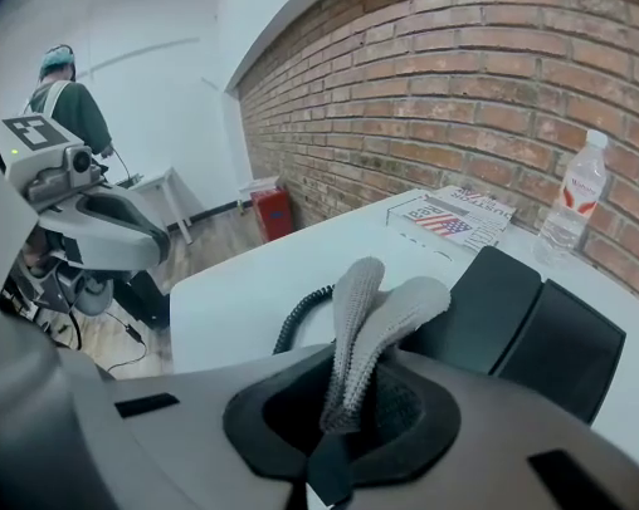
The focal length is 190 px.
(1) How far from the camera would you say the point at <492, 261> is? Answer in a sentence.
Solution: The point at <492, 261> appears at a camera distance of 0.095 m.
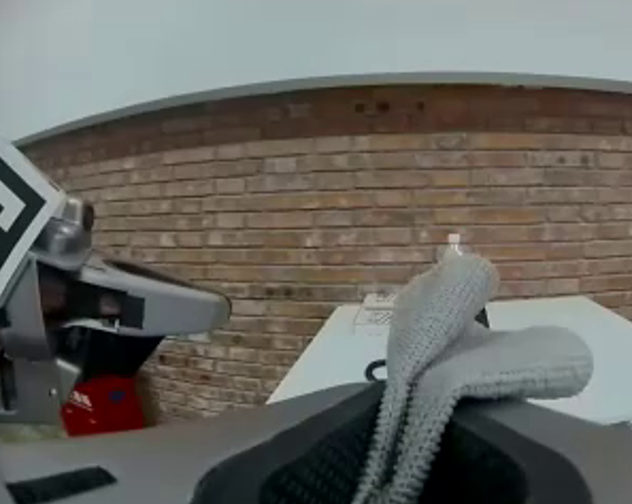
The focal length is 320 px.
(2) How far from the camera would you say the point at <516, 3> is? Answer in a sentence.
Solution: The point at <516, 3> appears at a camera distance of 0.634 m.
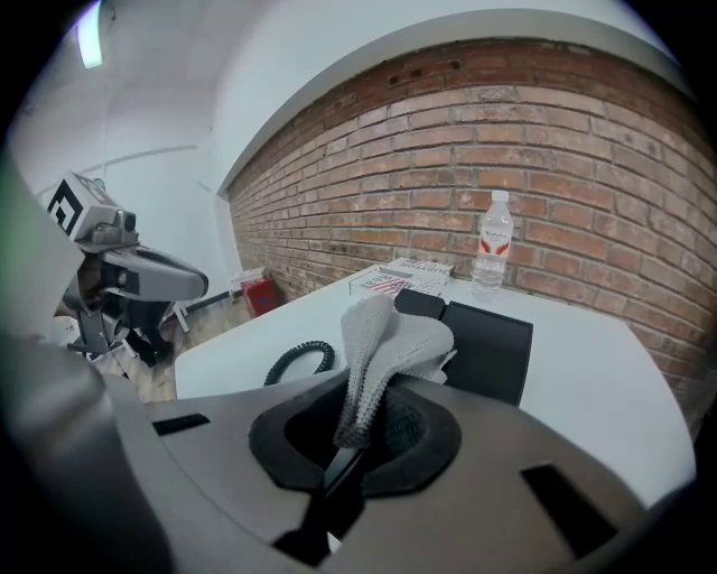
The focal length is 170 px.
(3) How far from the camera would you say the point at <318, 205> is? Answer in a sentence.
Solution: The point at <318, 205> appears at a camera distance of 0.715 m.
